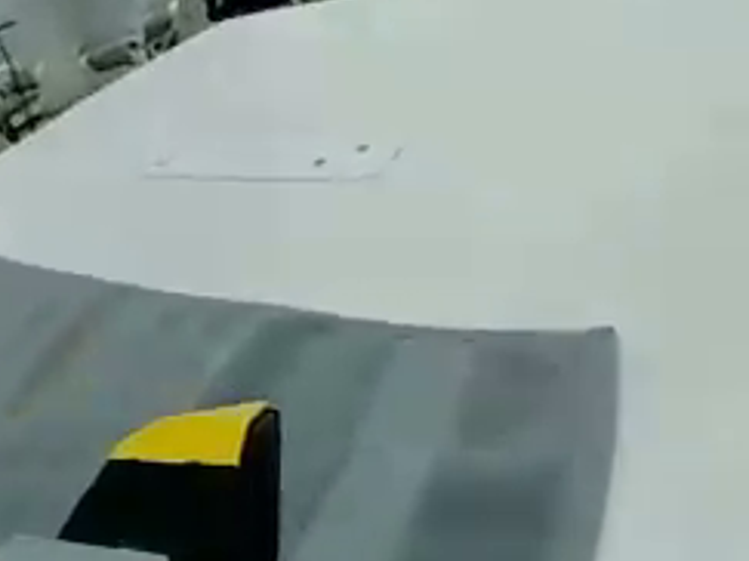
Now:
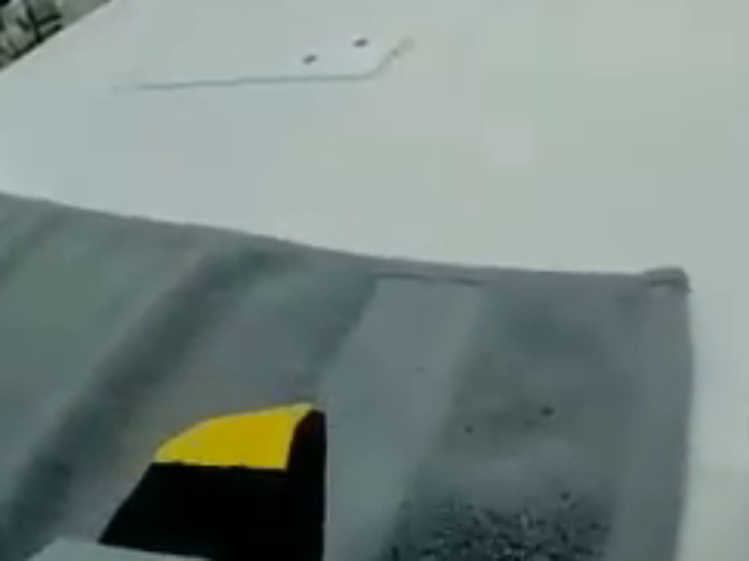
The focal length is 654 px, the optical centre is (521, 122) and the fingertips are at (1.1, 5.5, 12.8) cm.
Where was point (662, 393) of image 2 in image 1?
[595, 428]
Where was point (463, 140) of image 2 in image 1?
[452, 233]
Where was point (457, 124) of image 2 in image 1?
[447, 220]
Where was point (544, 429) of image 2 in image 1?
[500, 457]
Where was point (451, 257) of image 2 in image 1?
[445, 323]
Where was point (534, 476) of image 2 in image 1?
[491, 496]
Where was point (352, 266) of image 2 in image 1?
[372, 330]
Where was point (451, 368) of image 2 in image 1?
[444, 403]
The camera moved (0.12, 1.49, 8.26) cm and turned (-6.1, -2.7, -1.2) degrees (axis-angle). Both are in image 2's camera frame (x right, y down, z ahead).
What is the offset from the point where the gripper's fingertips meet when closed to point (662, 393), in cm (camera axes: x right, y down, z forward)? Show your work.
In image 1: (595, 428)
Lens distortion: too large to triangulate
Depth ≈ 14.8 cm
Right of the camera ≈ 3.5 cm
Down from the camera ≈ 6.7 cm
Offset = (right, down, depth) - fingertips = (3.5, 6.7, 14.8) - (1.1, 5.5, 12.8) = (2.4, 1.2, 2.0) cm
Would closing now pinch that exact spot? no
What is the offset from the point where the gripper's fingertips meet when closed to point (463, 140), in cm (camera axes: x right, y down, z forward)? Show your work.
In image 1: (452, 233)
Lens distortion: too large to triangulate
Depth ≈ 27.3 cm
Right of the camera = (x - centre x) · depth / focal length = (463 - 521) · 27.3 / 654 = -2.4 cm
Down from the camera = (y - centre y) · depth / focal length = (140 - 122) · 27.3 / 654 = 0.8 cm
Offset = (right, down, depth) - fingertips = (-2.4, 0.8, 27.3) - (1.1, 5.5, 12.8) = (-3.5, -4.7, 14.5) cm
Would closing now pinch that exact spot? no
